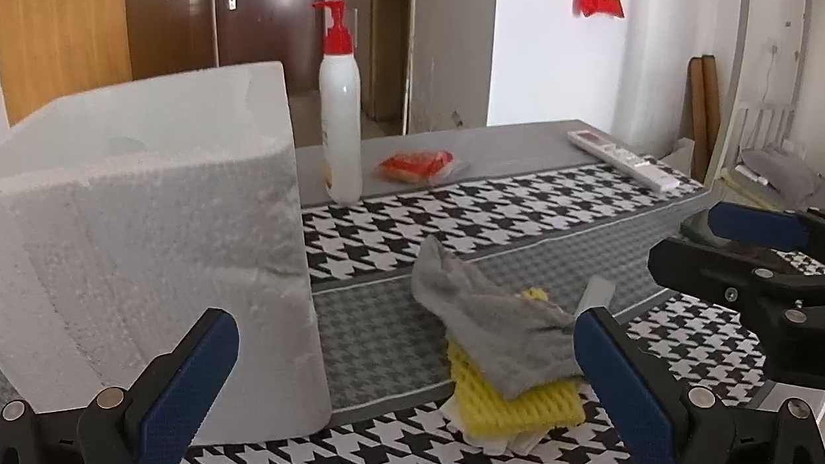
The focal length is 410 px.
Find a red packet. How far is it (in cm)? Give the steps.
Location: (417, 165)
Edge pixels: (375, 170), (452, 166)
Size in pixels = √((452 - 375)² + (170 - 166)²) = 77 px
Real size ≈ 8.7 cm
Distance = focal length · real size / size in pixels = 410 · 8.7 / 77 = 46.3 cm
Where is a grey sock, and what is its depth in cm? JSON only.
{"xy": [494, 327], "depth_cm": 22.8}
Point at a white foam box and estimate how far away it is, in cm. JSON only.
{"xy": [137, 233], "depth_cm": 10.9}
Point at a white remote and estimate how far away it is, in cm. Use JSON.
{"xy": [622, 158], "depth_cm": 49.6}
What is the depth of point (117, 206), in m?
0.10
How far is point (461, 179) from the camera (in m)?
0.46
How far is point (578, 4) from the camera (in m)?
1.40
